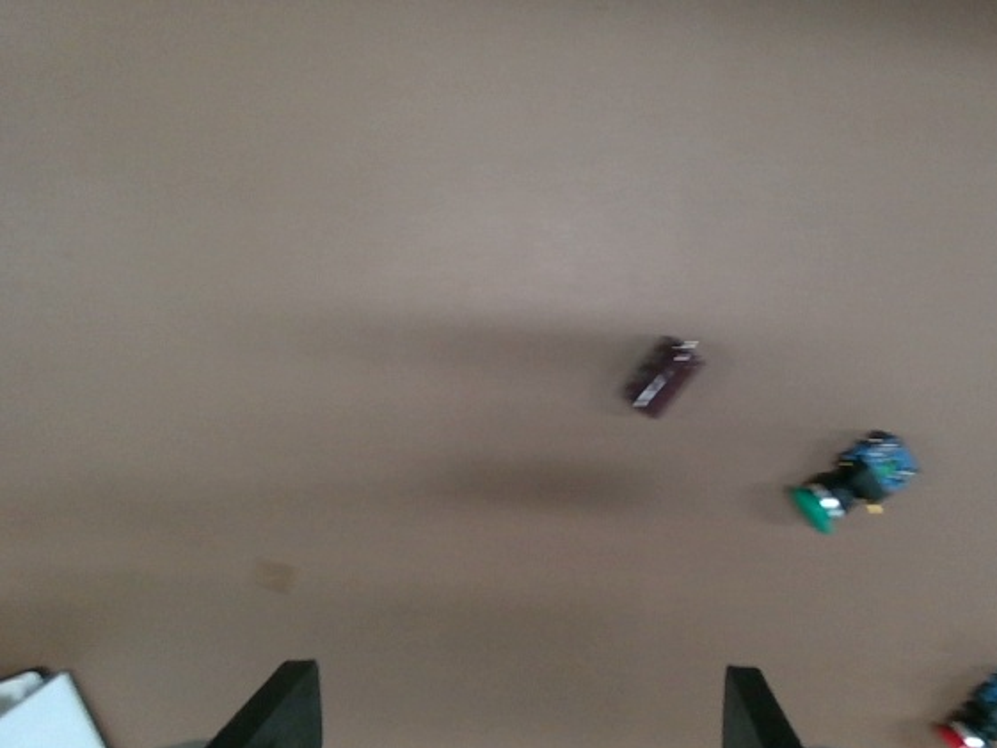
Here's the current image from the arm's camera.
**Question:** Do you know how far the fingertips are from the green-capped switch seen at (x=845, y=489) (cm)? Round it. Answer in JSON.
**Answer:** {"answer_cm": 36}

